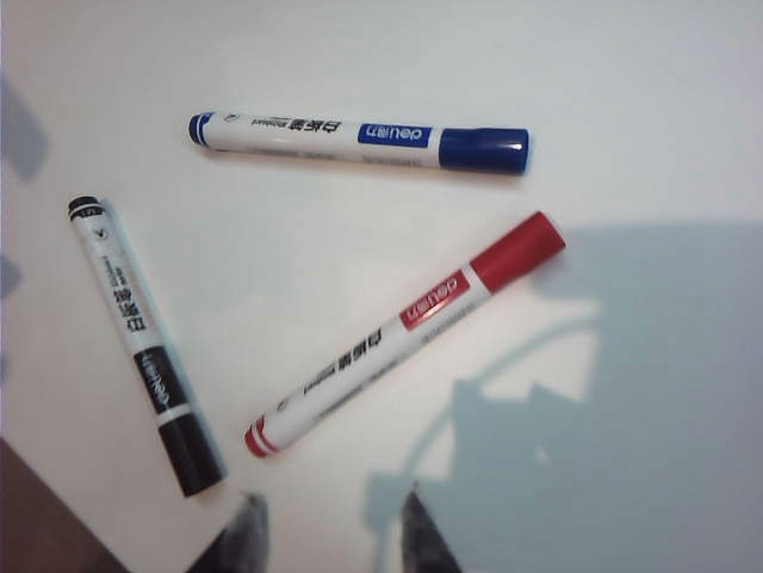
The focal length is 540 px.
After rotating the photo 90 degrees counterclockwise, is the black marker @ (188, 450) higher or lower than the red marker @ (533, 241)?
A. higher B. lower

B. lower

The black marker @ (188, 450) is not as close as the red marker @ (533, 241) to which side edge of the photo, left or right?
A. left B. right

B. right

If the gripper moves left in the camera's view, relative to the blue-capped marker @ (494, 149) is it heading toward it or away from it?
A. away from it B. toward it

A. away from it

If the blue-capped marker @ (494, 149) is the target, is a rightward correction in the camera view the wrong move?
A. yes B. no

B. no

